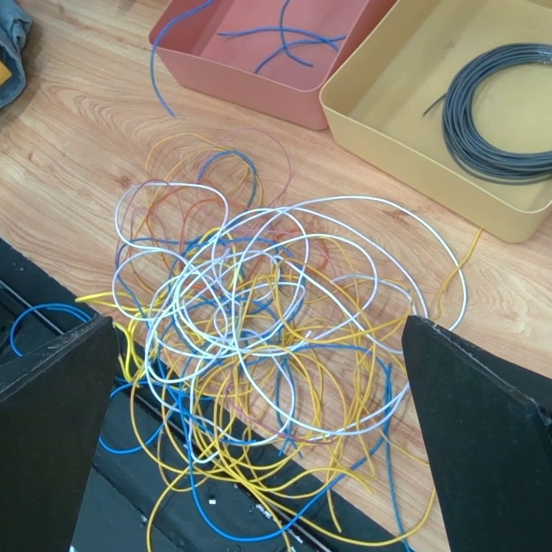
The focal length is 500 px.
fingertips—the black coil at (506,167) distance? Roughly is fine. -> 0.30 metres
